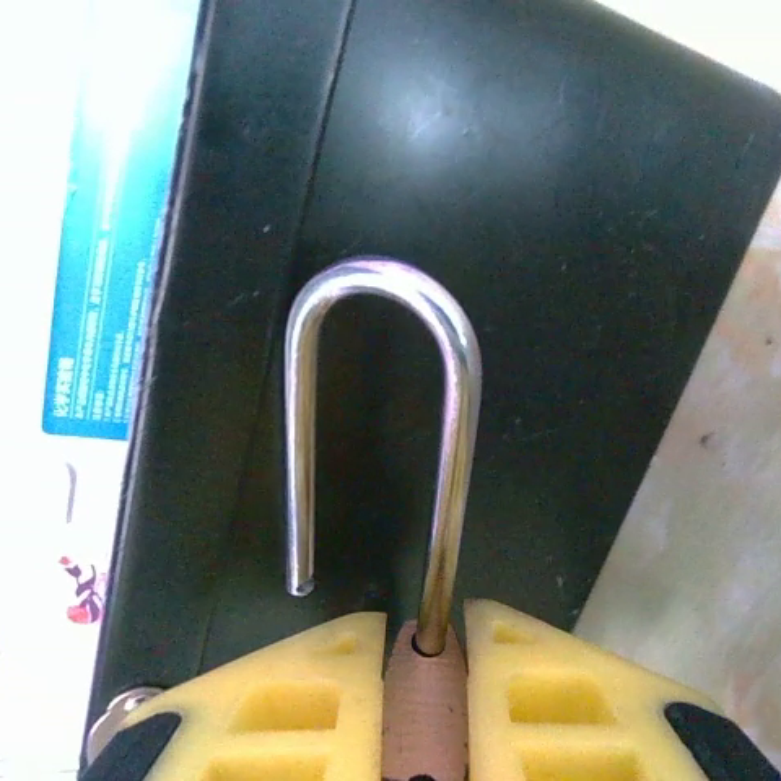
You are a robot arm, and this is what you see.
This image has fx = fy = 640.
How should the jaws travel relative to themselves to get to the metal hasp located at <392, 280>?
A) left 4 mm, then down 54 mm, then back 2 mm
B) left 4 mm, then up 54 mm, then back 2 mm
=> B
